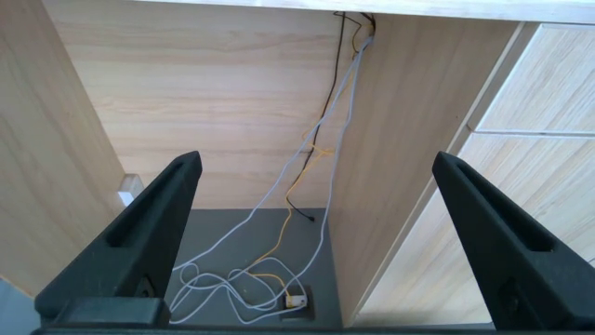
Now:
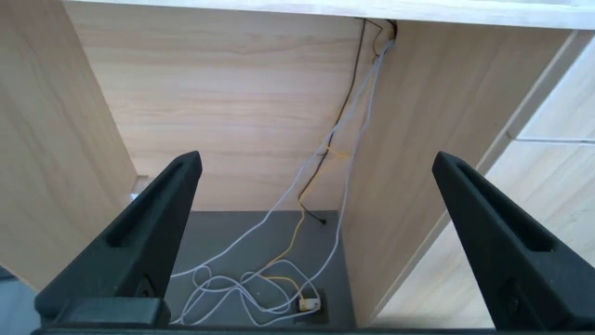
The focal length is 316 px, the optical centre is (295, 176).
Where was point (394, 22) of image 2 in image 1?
[372, 18]
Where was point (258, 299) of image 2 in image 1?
[245, 296]
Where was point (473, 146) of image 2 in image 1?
[439, 139]
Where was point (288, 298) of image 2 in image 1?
[274, 295]
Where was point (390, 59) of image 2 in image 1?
[370, 55]
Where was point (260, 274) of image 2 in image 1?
[248, 271]
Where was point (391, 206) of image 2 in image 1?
[371, 202]
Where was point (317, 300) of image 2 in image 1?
[303, 297]
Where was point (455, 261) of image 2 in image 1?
[430, 256]
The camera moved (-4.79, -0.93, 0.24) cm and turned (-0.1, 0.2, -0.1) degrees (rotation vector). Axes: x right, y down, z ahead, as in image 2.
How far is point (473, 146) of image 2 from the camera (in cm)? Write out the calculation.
In image 1: (439, 139)
Lens distortion: small
Corrected for the turn = (439, 139) rotated by (0.1, -0.2, 0.1) degrees = (438, 139)
Disparity in x = 438 - 473 = -35 px
Pixels from centre = 438 - 295 = 143 px
Depth = (focal length × move right - pixels from centre × move ahead) / disparity = (316 × (-4.79) - 143 × 0.24) / (-35) = (-1513.64 - 34.32) / (-35) = -1547.96 / (-35) = 44.2 cm
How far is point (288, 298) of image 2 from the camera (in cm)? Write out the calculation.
In image 1: (274, 295)
Lens distortion: small
Corrected for the turn = (274, 295) rotated by (0.1, -0.2, 0.1) degrees = (273, 294)
Disparity in x = 273 - 288 = -15 px
Pixels from centre = 273 - 295 = -22 px
Depth = (focal length × move right - pixels from centre × move ahead) / disparity = (316 × (-4.79) - (-22) × 0.24) / (-15) = (-1513.64 - (-5.28)) / (-15) = -1508.36 / (-15) = 100.6 cm
